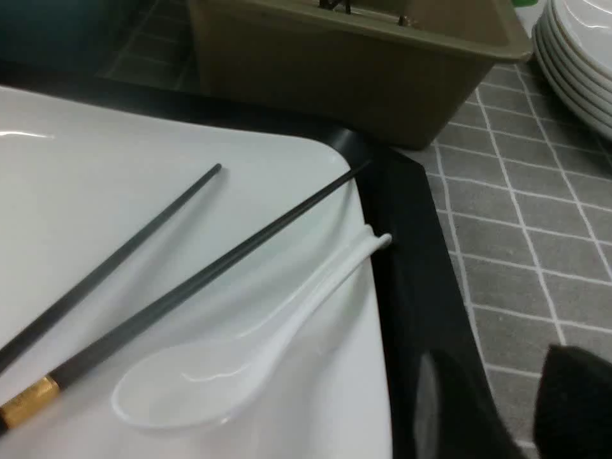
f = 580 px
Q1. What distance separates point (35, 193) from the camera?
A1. 29.4 cm

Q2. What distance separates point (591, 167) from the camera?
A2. 44.2 cm

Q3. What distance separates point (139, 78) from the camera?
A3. 41.0 cm

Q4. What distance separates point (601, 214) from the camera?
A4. 40.0 cm

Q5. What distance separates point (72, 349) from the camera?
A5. 23.6 cm

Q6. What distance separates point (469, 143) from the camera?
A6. 43.6 cm

